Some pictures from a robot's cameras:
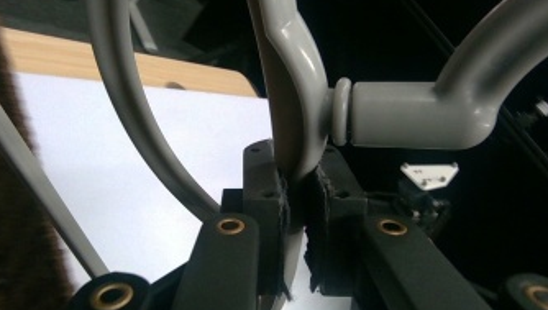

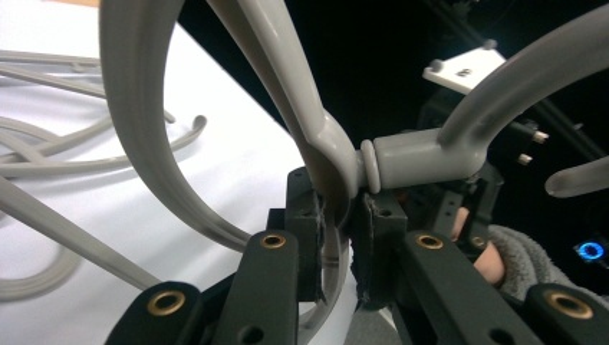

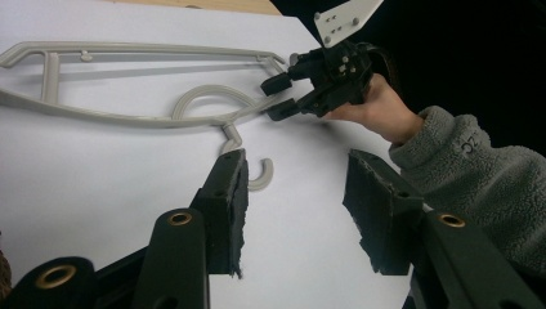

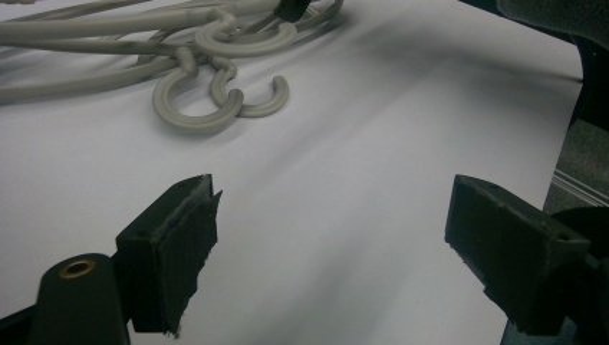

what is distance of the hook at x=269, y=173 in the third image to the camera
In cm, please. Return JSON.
{"estimate_cm": 32.2}
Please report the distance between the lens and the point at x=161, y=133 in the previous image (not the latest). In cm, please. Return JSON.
{"estimate_cm": 28.1}
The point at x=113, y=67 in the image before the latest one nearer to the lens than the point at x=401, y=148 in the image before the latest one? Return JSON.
{"estimate": true}
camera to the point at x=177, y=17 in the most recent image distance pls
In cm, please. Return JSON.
{"estimate_cm": 27.0}
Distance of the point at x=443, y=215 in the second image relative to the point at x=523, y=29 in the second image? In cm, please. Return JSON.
{"estimate_cm": 117.7}
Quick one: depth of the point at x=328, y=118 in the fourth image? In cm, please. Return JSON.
{"estimate_cm": 26.2}
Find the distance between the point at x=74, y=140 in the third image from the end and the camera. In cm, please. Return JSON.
{"estimate_cm": 25.8}
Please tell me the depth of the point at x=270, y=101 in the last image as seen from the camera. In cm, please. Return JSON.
{"estimate_cm": 25.8}
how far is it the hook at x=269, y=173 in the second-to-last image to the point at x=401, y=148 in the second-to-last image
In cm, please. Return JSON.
{"estimate_cm": 18.0}
